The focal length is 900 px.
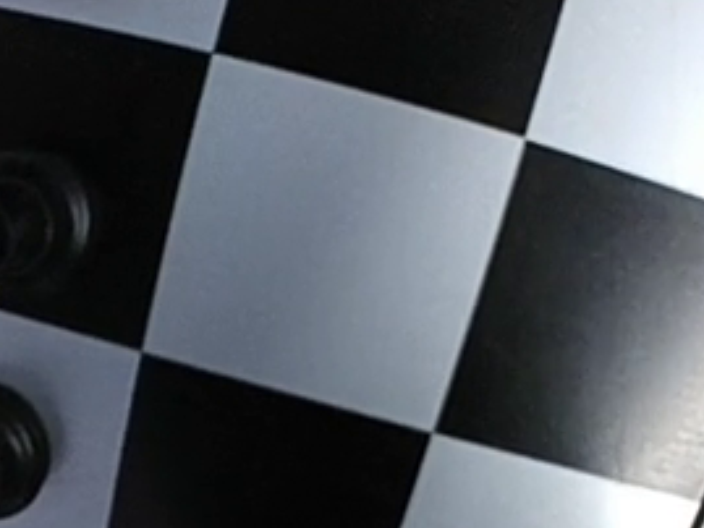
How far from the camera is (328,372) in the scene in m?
0.092

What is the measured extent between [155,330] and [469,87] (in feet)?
0.132

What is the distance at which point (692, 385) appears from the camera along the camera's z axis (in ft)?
0.296

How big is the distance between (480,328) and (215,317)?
27mm

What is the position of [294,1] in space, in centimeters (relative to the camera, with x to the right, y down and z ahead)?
(-0.6, -2.6, 8.5)

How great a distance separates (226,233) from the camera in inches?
3.53

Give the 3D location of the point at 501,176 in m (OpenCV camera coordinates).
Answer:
(0.015, -0.009, 0.087)

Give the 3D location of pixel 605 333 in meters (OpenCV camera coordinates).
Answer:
(0.026, 0.007, 0.090)

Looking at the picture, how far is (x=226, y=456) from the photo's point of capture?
3.70 inches

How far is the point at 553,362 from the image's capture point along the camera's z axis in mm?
90

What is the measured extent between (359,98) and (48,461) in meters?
0.052

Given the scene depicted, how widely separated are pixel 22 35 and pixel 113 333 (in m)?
0.033

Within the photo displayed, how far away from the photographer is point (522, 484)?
93mm

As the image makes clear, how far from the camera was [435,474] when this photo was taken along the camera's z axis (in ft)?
0.306

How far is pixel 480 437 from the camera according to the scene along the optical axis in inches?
3.63

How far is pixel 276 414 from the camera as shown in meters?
0.093

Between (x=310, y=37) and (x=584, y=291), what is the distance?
37mm
